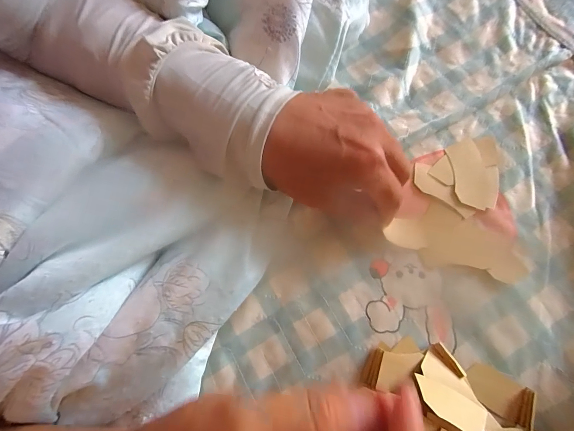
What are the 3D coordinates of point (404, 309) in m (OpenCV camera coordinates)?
(0.090, 0.072, 0.227)

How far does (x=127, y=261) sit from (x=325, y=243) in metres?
0.143

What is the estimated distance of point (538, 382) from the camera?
0.210 m

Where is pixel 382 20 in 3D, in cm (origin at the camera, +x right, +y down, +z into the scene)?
(9.3, -19.0, 28.9)

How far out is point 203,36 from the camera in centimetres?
20.6

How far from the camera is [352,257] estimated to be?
0.239 metres

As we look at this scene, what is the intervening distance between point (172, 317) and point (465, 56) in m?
0.335

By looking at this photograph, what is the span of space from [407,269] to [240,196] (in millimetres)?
142

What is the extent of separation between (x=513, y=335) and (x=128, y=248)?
275 millimetres

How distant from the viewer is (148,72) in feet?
0.622

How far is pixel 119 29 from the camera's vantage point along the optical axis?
0.674 ft

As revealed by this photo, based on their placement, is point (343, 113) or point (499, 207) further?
point (499, 207)

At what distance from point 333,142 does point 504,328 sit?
188mm

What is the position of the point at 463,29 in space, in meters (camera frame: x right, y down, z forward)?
(0.168, -0.177, 0.282)

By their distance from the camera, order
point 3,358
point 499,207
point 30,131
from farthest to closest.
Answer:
point 499,207
point 30,131
point 3,358

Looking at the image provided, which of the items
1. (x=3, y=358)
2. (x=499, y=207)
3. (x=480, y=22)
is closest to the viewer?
(x=3, y=358)

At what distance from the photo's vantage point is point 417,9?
28.1 cm

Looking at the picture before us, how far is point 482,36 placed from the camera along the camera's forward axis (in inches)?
10.96

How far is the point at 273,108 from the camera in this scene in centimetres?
17.9

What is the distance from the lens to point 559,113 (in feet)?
0.841

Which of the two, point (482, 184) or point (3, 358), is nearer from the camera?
point (3, 358)

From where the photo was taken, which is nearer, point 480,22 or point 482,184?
point 482,184

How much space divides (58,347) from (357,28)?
0.308 metres
